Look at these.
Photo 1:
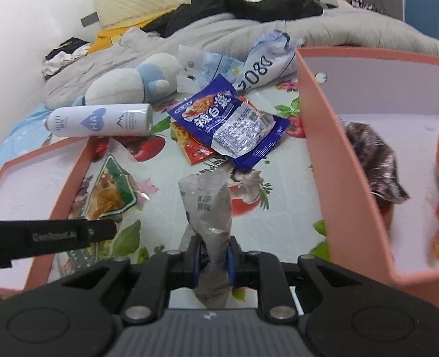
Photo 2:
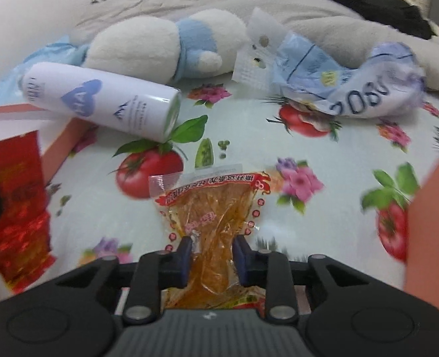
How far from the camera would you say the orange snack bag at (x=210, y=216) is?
About 14.4 centimetres.
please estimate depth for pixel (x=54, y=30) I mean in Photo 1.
148.7 centimetres, roughly.
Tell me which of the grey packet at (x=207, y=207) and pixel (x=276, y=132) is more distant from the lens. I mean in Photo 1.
That would be pixel (x=276, y=132).
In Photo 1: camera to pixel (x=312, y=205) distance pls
That's 25.5 centimetres.
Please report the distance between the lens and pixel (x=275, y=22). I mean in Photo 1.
59.5 centimetres from the camera.
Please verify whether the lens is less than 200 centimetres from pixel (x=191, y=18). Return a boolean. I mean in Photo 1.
true
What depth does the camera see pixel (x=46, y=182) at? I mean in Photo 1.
It's roughly 40.0 centimetres from the lens.
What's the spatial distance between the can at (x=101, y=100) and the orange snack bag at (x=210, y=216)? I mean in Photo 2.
Straight line: 16.5 centimetres.
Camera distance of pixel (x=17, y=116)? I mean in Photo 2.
It's roughly 32.2 centimetres from the lens.
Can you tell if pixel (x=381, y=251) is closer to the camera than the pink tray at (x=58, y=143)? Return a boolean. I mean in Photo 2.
true
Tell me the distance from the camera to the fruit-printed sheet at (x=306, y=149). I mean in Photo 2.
Roughly 24.4 centimetres.
